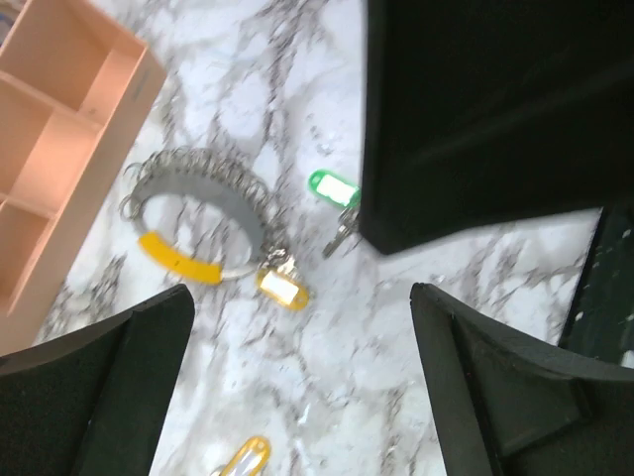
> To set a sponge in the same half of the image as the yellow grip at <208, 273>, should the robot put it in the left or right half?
Left.
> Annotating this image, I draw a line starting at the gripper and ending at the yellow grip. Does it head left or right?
Left.
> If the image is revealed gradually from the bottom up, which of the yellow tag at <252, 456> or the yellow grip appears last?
The yellow grip.
